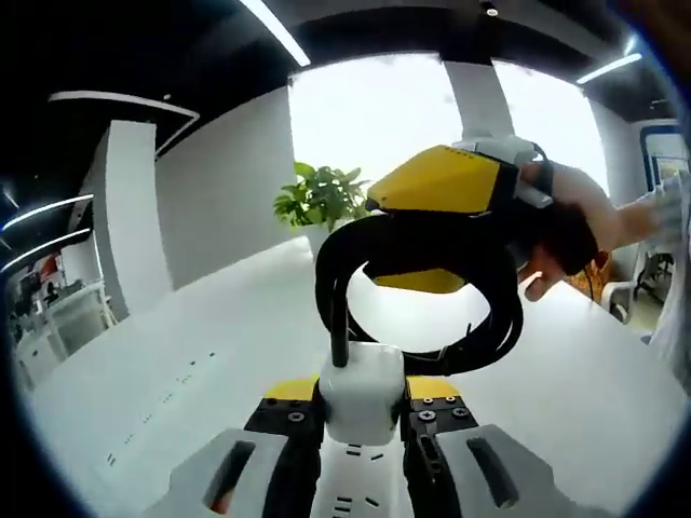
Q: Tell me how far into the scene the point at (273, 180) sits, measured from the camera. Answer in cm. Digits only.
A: 228.3
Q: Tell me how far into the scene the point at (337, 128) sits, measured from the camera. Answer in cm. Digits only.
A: 199.7
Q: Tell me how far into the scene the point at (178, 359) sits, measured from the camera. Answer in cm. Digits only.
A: 25.4
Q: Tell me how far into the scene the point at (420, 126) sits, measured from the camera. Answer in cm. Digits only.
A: 183.8
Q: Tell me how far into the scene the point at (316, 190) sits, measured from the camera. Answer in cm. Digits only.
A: 76.1
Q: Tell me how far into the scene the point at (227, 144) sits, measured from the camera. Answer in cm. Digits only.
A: 223.3
